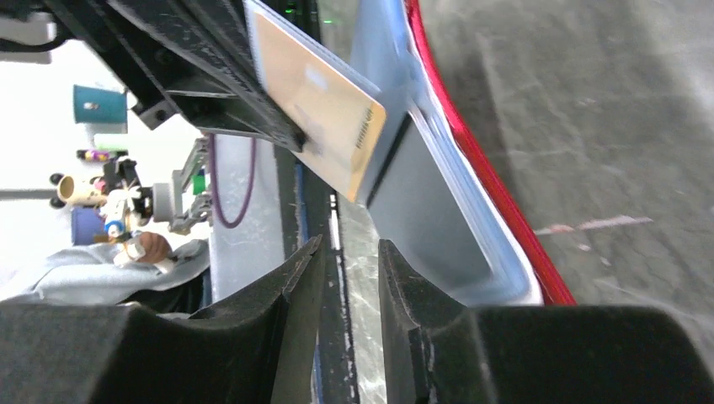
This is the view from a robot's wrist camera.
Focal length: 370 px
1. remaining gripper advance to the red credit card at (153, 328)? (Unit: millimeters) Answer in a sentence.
I can't find the red credit card in this picture.
